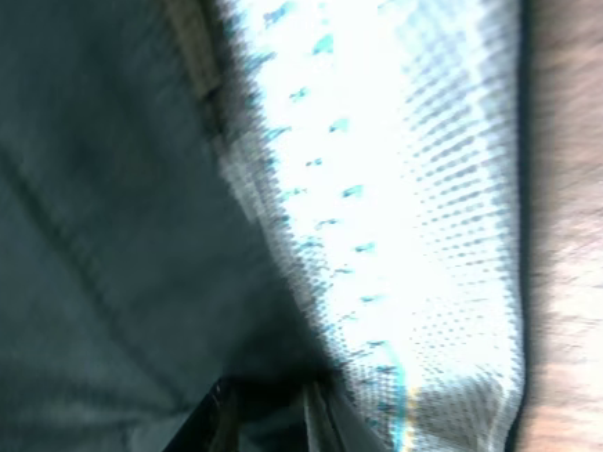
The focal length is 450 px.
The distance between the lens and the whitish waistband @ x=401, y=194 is 3.3 inches.
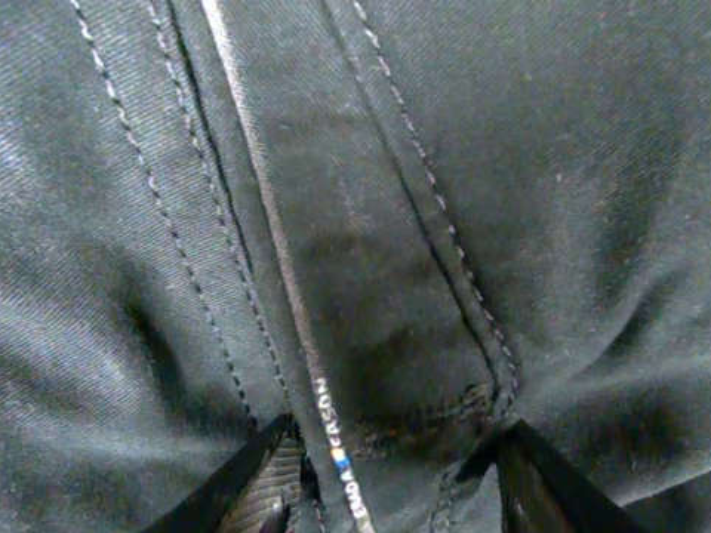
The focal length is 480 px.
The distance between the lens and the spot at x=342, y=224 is 3.6 inches.
